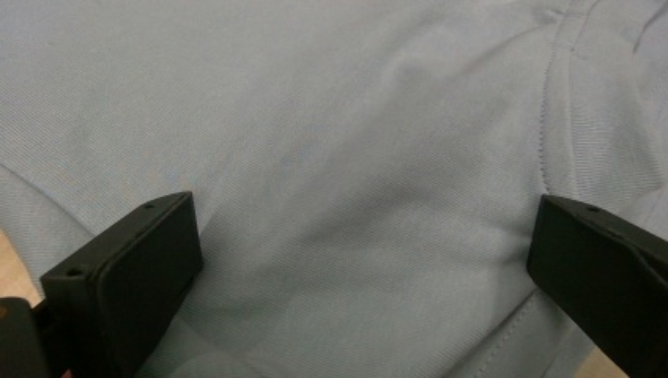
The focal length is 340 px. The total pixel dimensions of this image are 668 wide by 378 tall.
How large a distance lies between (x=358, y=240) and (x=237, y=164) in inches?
1.90

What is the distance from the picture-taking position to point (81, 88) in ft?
0.441

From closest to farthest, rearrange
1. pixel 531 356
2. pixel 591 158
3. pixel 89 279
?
pixel 89 279 → pixel 531 356 → pixel 591 158

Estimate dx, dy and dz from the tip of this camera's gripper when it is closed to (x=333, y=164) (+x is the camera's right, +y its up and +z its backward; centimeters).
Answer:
(-1.0, 1.6, -0.1)

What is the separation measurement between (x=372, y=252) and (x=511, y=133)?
2.69 inches

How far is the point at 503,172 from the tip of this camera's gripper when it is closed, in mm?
49

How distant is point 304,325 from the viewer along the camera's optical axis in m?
0.095

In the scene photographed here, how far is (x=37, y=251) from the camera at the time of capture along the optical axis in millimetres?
98

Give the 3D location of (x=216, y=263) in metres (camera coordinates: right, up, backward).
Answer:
(-0.034, -0.022, -0.099)

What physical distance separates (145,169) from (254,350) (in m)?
0.069

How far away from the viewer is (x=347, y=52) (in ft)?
0.478

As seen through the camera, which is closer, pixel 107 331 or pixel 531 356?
pixel 107 331

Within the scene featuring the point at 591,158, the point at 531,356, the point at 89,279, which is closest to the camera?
the point at 89,279

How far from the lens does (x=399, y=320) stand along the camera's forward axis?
0.094m

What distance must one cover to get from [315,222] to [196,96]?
7.4 cm

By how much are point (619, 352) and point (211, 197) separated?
109mm

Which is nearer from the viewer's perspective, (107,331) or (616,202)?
(107,331)

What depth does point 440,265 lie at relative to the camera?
100 millimetres

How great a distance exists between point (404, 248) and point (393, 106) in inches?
2.18

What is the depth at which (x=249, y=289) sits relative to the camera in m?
0.097

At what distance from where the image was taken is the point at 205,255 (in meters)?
0.100

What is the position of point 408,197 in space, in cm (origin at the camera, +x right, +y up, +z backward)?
(2.4, -0.3, -11.0)

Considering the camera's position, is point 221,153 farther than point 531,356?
Yes

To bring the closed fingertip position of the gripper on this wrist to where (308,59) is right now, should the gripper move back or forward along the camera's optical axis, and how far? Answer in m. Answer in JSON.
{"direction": "forward", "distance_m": 0.030}

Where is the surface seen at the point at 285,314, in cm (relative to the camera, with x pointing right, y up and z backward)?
(-1.4, -3.5, -9.6)

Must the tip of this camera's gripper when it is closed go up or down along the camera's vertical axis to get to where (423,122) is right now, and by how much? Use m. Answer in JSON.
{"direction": "up", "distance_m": 0.032}

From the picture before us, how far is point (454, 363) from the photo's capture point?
89 millimetres
